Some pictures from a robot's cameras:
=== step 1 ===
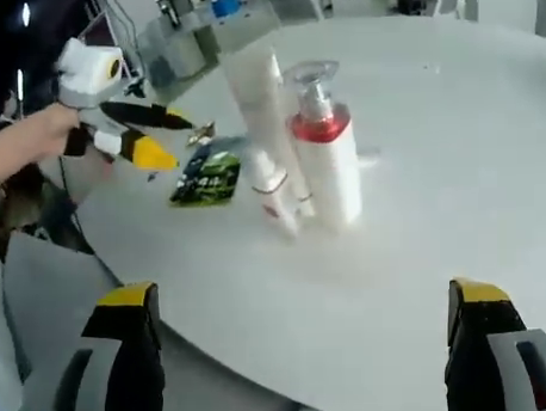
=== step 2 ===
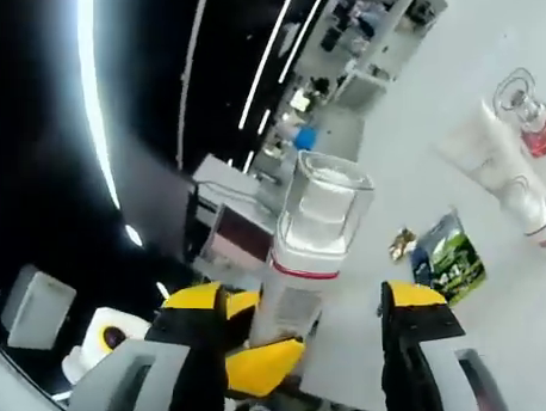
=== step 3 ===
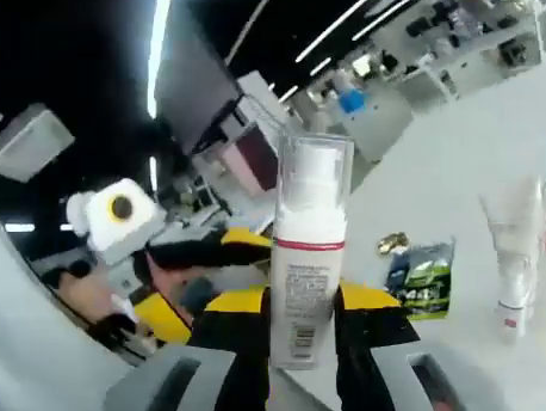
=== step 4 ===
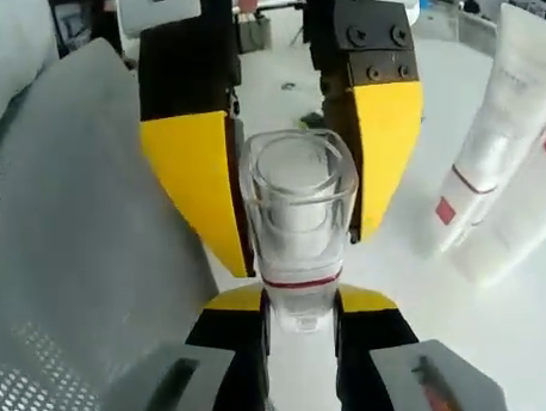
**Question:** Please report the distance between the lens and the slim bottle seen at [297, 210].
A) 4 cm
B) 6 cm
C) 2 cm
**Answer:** B)

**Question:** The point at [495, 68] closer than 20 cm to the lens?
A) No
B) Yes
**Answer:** B)

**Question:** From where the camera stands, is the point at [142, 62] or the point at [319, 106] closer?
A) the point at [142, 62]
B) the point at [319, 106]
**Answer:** A)

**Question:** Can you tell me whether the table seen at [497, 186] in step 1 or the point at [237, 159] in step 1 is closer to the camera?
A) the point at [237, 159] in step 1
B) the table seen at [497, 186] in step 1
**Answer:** B)

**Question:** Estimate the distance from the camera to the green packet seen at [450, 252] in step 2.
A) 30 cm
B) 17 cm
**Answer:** A)

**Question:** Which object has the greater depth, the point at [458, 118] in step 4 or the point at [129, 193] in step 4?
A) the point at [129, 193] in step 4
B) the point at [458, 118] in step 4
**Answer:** B)

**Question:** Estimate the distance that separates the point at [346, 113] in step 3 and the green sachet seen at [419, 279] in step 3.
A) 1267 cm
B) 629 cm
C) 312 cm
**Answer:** C)

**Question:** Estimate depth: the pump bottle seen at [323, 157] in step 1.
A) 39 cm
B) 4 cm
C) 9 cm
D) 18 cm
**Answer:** D)

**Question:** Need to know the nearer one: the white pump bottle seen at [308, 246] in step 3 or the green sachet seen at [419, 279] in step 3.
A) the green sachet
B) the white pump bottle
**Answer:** B)

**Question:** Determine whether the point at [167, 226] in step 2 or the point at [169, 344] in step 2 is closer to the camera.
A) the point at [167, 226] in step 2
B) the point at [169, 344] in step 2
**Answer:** B)

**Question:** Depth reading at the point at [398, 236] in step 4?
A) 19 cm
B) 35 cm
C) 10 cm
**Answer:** A)

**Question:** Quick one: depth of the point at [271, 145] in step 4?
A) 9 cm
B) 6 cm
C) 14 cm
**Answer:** B)

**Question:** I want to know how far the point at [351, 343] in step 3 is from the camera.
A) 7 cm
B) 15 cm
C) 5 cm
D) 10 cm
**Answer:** A)

